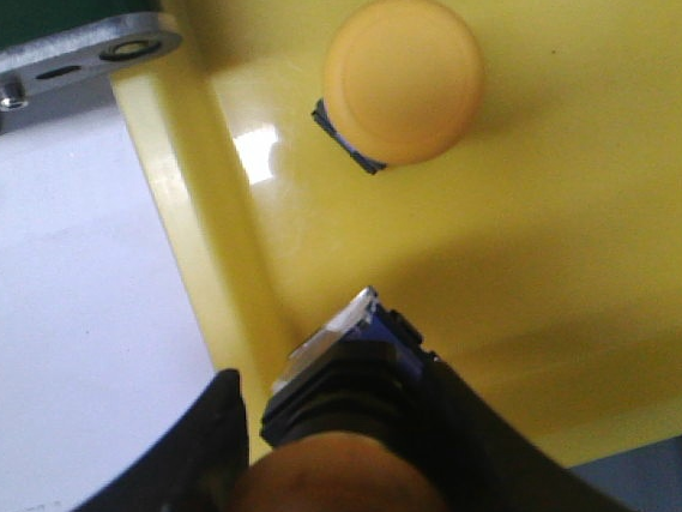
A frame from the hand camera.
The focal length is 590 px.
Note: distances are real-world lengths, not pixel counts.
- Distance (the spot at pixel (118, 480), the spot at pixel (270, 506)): 2.1 centimetres
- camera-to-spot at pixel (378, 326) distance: 14.7 centimetres
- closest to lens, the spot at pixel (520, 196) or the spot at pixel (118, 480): the spot at pixel (118, 480)
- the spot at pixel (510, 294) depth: 22.4 centimetres
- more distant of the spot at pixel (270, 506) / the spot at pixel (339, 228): the spot at pixel (339, 228)
